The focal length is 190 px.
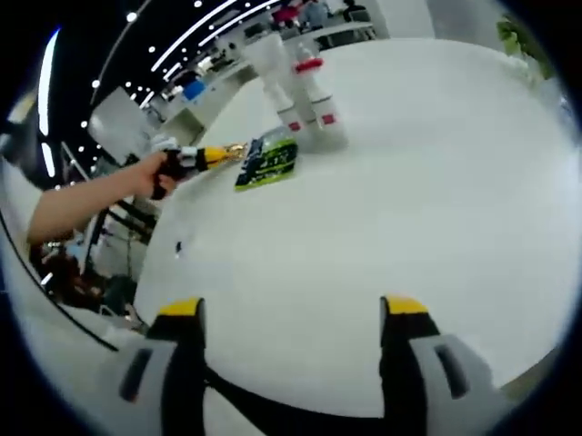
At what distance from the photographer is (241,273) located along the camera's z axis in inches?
8.88

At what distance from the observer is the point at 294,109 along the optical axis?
0.743 ft

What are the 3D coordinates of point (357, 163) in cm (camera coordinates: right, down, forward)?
(8.6, -6.9, 23.2)

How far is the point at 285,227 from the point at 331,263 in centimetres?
7.6

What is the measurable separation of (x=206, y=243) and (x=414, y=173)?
0.314 meters

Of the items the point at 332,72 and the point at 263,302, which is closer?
the point at 263,302

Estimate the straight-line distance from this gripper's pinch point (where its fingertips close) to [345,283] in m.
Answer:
0.055

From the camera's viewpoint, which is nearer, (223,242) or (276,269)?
(276,269)

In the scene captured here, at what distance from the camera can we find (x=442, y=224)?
0.145 metres

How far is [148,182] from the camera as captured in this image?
0.290m

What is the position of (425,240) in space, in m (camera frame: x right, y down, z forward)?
(0.127, 0.024, 0.148)

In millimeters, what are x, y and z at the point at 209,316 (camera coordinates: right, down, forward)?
(-111, 136, 212)

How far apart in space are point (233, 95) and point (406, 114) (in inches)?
101.25

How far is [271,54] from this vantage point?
183 millimetres

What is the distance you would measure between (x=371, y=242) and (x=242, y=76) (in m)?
3.113

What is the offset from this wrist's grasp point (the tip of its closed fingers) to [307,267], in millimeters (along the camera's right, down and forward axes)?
(5, -1, 65)

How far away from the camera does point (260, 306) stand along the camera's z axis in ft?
0.627

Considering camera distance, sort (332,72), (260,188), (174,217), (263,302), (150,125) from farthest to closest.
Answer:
(150,125), (332,72), (174,217), (260,188), (263,302)

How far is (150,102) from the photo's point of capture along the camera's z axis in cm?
315.0

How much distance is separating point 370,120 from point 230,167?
0.285 meters

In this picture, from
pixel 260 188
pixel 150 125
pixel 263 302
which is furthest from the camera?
pixel 150 125

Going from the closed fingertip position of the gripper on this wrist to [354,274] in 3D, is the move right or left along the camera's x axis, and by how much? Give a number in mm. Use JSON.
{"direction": "right", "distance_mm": 47}

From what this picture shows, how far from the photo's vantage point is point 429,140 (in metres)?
0.196

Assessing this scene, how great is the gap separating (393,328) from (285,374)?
13.8cm

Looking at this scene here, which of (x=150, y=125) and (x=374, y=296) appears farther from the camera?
(x=150, y=125)

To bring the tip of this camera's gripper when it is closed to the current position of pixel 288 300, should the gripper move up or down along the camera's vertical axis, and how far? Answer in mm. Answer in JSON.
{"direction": "down", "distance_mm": 31}

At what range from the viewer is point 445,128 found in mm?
191
